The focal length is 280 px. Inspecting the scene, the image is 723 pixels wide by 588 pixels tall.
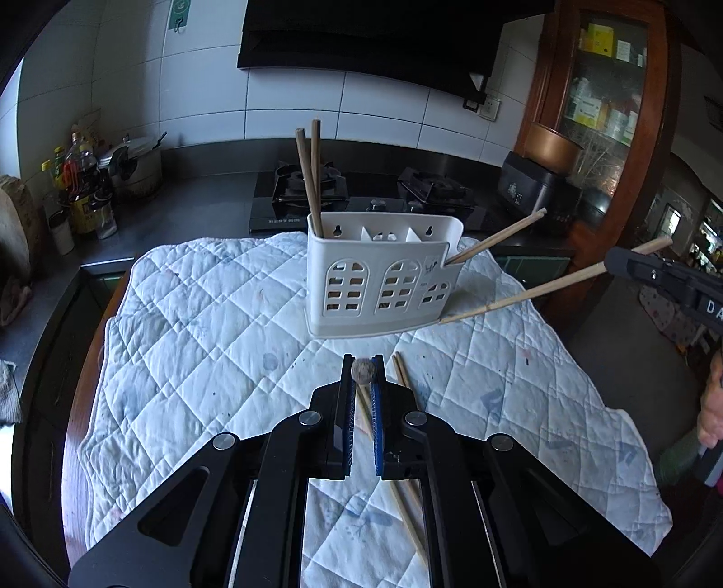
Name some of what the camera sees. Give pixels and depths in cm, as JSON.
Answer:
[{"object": "white holder", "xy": [379, 276], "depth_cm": 29.8}, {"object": "quilted cloth", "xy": [203, 316], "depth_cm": 33.4}]

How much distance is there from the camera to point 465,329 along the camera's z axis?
0.397m

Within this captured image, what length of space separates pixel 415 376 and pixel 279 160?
0.861m

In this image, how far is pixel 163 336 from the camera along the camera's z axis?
29.5cm

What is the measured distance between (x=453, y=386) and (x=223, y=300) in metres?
0.333

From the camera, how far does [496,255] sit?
0.739m

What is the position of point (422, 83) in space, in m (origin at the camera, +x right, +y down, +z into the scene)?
(0.199, -0.724, 0.754)

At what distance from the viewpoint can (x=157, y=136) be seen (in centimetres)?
66.1

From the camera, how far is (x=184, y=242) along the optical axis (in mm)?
497

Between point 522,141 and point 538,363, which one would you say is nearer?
point 538,363

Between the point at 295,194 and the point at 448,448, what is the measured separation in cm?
72.5

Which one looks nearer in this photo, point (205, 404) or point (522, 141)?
point (205, 404)

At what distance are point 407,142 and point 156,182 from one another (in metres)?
0.921

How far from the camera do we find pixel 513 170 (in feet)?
2.767

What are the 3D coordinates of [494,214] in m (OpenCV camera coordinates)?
(0.459, -0.277, 0.886)

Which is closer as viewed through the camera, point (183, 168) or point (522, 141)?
point (183, 168)

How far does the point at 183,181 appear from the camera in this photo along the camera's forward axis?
751 millimetres

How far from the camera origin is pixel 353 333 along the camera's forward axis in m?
0.353
